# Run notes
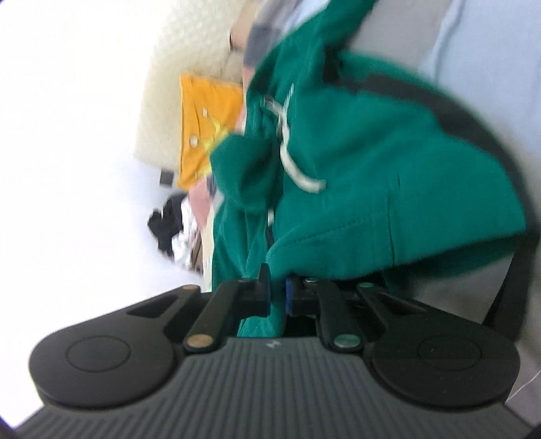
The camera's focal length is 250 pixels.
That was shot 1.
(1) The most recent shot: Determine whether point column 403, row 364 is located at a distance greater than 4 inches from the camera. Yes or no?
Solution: No.
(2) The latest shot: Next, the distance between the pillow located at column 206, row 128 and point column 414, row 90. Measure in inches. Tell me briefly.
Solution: Around 41.6 inches, point to point.
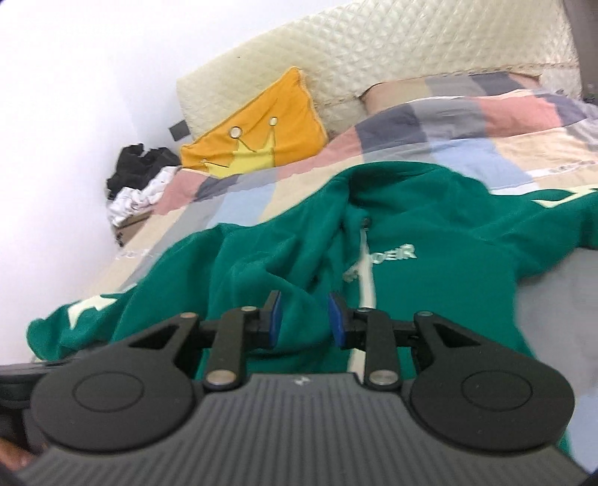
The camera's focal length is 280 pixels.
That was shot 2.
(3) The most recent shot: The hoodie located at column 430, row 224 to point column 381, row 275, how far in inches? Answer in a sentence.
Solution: It's about 3.5 inches.
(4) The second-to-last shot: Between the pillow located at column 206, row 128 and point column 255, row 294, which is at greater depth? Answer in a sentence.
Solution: The pillow located at column 206, row 128 sits farther back.
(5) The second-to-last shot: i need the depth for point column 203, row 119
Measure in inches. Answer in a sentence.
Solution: It's about 41.8 inches away.
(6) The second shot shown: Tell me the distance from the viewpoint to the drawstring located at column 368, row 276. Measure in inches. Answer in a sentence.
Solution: That's 11.9 inches.
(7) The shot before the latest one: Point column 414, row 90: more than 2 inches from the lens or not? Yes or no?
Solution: Yes.
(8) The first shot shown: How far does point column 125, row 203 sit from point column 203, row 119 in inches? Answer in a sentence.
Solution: It's about 39.0 inches.
